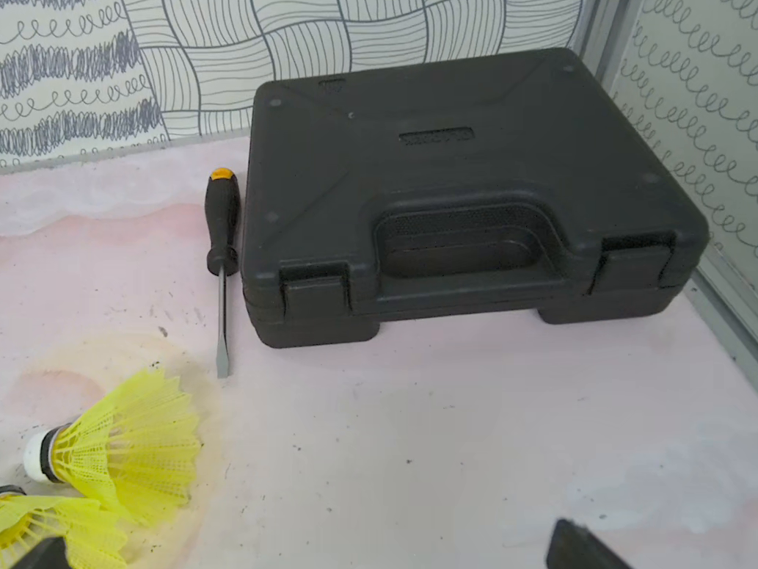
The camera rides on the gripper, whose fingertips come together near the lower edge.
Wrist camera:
Say how far the tool tip is from the storage box seen at (x=463, y=186). (Unit: inches) Leave out the unit.
Answer:
8.4
Along the approach vector, what's the offset from the TCP to the yellow-green shuttlecock seen at (x=120, y=455)? (Unit: inches) Leave out the unit.
Answer:
3.5
Tell me if the tool tip is pointed at the screwdriver seen at (x=223, y=198) with no more than 1 inch of miss.
Answer:
no
Align with the yellow-green shuttlecock seen at (x=120, y=455): left or right?
Answer:
left
